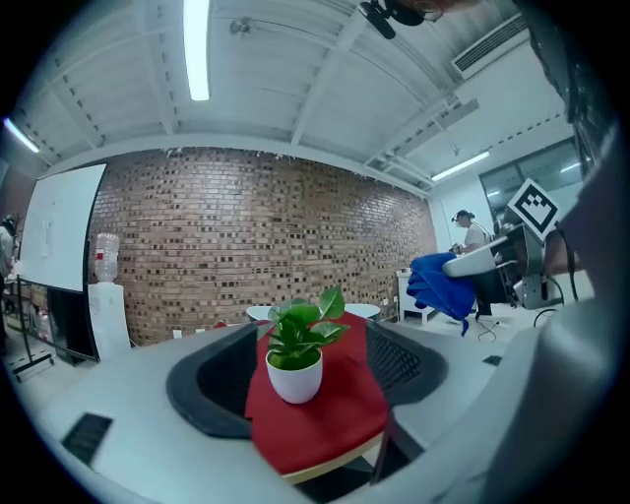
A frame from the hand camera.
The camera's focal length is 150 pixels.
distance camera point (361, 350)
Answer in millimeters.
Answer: 439
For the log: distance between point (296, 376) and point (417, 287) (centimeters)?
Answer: 28.8
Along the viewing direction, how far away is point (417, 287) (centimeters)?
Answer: 24.5
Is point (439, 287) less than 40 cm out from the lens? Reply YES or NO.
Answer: YES
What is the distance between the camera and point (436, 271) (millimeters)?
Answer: 216
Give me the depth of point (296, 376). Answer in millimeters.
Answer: 238
